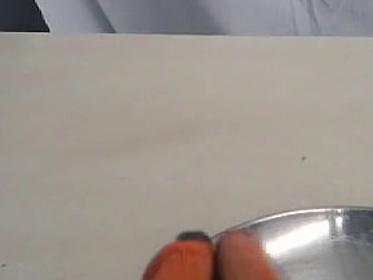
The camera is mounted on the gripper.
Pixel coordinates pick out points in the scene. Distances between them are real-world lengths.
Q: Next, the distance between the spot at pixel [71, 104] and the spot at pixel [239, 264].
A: 48.8cm
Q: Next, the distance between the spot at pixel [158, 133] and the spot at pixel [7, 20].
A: 54.3cm
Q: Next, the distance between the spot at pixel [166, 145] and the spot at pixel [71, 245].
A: 13.0cm
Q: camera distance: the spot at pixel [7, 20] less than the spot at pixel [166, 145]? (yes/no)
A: No
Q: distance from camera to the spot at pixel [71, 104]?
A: 57.4cm
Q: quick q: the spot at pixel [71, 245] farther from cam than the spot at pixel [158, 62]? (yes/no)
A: No
